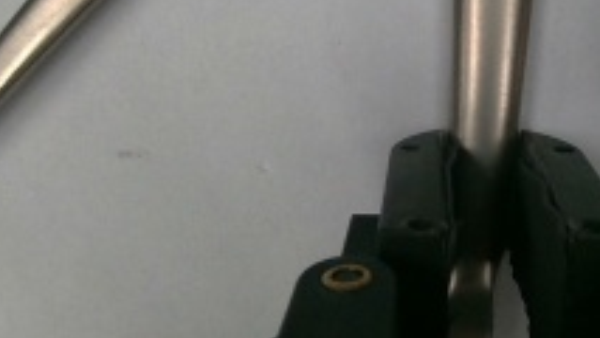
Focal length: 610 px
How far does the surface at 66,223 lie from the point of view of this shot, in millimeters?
approx. 116 millimeters

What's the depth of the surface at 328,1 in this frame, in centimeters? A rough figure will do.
approx. 10 centimeters

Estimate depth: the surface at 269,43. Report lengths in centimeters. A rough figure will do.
approx. 10 centimeters

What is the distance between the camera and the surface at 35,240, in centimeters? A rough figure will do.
approx. 12 centimeters

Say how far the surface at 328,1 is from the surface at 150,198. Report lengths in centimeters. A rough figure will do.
approx. 5 centimeters

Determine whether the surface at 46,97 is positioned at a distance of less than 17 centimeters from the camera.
yes

